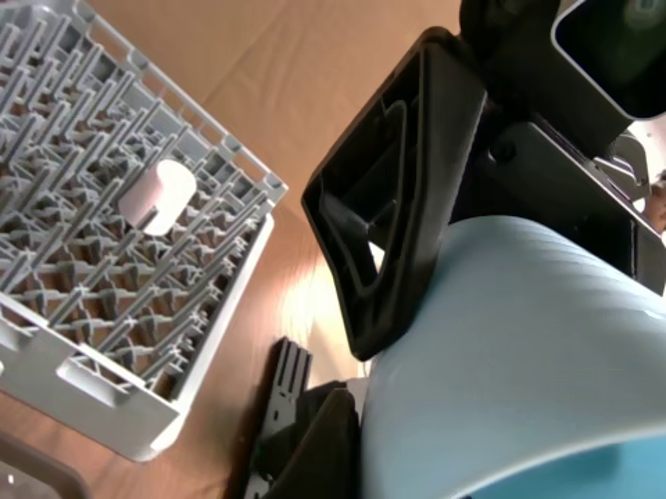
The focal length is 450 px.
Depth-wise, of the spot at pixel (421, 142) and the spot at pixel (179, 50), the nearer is the spot at pixel (421, 142).
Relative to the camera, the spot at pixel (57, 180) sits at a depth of 0.579 meters.
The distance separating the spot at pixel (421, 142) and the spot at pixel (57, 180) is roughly 0.600 meters.
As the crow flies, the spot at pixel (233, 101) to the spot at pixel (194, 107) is 0.134 meters.
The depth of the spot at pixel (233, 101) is 0.878 meters.
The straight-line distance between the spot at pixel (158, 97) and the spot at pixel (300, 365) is 0.489 meters.
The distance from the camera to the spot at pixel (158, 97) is 0.753 meters.
